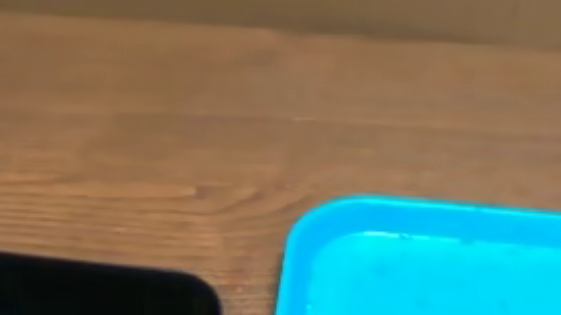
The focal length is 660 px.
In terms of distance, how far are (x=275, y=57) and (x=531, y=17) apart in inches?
9.35

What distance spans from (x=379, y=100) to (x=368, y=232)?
0.16 m

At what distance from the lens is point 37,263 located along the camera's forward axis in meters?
0.29

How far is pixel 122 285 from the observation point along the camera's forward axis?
0.955 ft

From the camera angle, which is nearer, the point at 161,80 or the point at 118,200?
the point at 118,200

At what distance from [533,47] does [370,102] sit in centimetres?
20.3

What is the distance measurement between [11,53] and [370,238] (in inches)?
13.98

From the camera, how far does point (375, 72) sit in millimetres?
546

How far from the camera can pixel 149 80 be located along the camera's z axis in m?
0.52

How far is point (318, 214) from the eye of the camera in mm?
360

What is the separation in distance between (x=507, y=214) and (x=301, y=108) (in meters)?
0.18

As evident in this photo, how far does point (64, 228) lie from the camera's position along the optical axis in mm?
374

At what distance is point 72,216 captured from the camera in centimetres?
38.3

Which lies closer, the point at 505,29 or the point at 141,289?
the point at 141,289

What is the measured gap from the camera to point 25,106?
48.4cm

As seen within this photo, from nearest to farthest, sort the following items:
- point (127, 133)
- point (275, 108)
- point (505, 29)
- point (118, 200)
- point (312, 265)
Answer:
point (312, 265), point (118, 200), point (127, 133), point (275, 108), point (505, 29)

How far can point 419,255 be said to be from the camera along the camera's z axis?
0.36 m

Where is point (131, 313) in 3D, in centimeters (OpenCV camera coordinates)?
(-6.5, 6.8, 29.8)

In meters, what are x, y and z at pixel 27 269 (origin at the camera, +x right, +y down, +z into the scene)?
(-0.109, 0.048, 0.294)

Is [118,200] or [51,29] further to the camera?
[51,29]

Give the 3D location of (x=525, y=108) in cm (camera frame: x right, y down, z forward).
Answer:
(19.1, -3.8, 50.3)

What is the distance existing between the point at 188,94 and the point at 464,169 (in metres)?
0.21

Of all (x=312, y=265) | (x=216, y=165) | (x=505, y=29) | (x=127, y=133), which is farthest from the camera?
(x=505, y=29)
